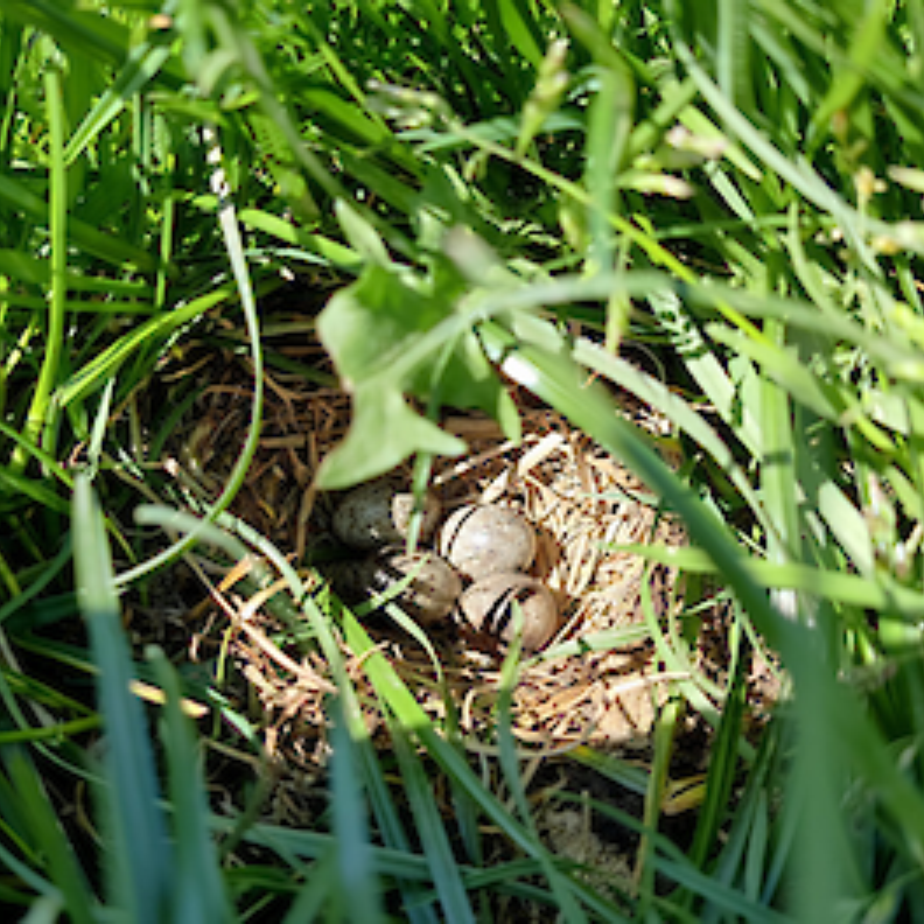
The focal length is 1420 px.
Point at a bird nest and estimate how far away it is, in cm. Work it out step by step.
Position in the image: (453, 666)
Opposite edges: (159, 463), (775, 694)
Span in pixels = √((775 - 159)² + (694 - 463)²) = 658 px
True span ≈ 12.8 cm
Depth = focal length · true span / span in pixels = 1420 · 12.8 / 658 = 27.6 cm
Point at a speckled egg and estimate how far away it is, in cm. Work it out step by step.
Position in the image: (421, 582)
Opposite edges: (341, 572), (460, 593)
Span in pixels = √((460 - 341)² + (593 - 572)²) = 121 px
True span ≈ 2.5 cm
Depth = focal length · true span / span in pixels = 1420 · 2.5 / 121 = 29.3 cm
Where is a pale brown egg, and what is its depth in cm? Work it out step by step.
Position in the image: (512, 610)
Opposite edges: (463, 596), (561, 621)
Span in pixels = √((561 - 463)² + (621 - 596)²) = 101 px
True span ≈ 2.1 cm
Depth = focal length · true span / span in pixels = 1420 · 2.1 / 101 = 29.5 cm
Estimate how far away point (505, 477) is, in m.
0.313
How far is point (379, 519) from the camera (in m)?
0.303
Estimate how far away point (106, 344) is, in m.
0.242
